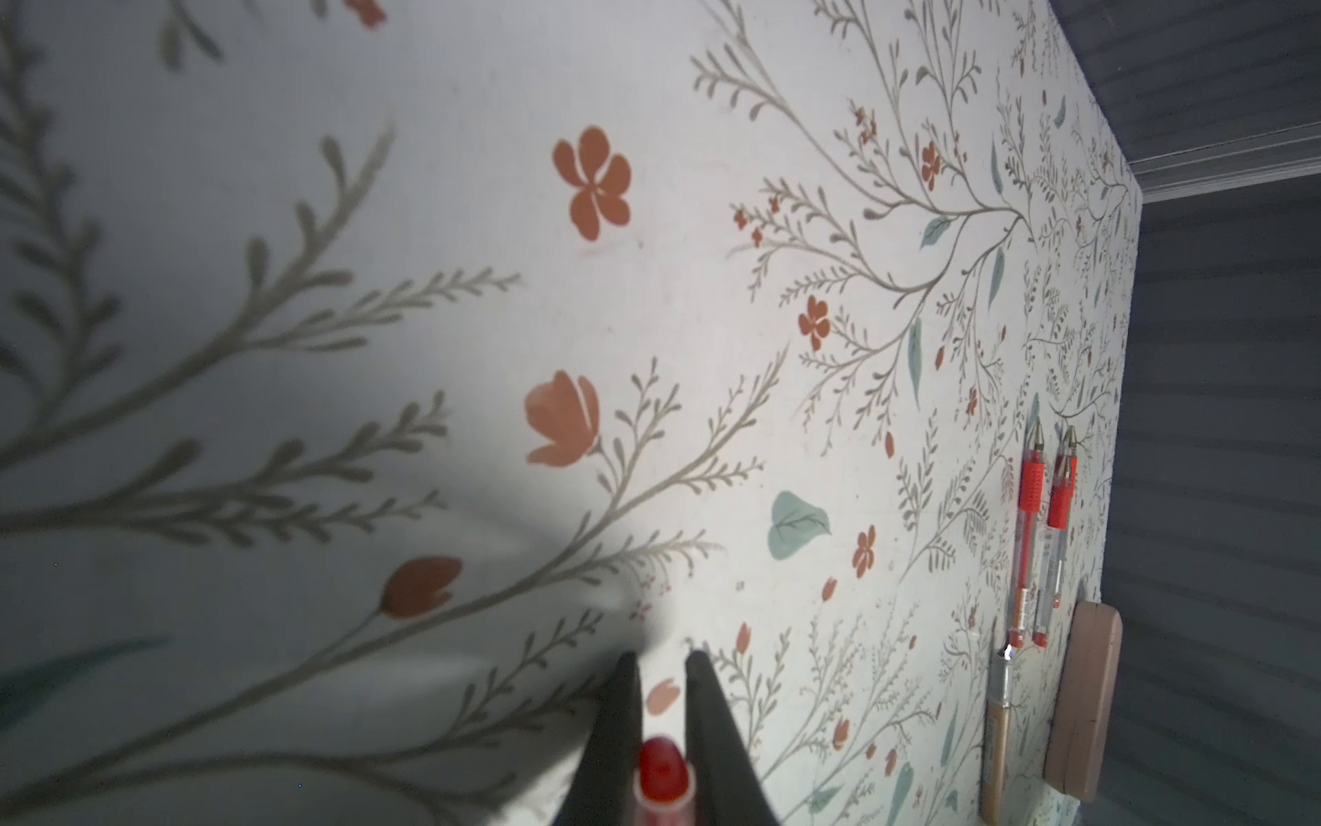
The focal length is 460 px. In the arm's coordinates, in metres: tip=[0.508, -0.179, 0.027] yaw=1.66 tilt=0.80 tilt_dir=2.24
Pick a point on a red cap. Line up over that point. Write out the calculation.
Red cap: pixel (664, 773)
Spot straight below the gripper: (644, 662)
Error right in the picture ≈ -0.012 m (measured parallel to the ground, though from here the point appears right of the landing spot)
Error up in the picture ≈ -0.004 m
Picture right, in the arm's axes = (cos(yaw), sin(yaw)) = (cos(1.66), sin(1.66)) = (-0.089, 0.996)
Picture up, in the arm's axes = (-sin(yaw), cos(yaw)) = (-0.996, -0.089)
Move = error right · picture right + error up · picture up = -0.012 · (-0.089, 0.996) + (-0.004) · (-0.996, -0.089) = (0.005, -0.012) m
Target = tip + move = (0.508, -0.179) + (0.005, -0.012) = (0.513, -0.191) m
Distance to move = √(0.005² + (-0.012)²) = 0.013 m
Lined up before moving (within 0.02 m)? 0.013 < 0.02, so yes
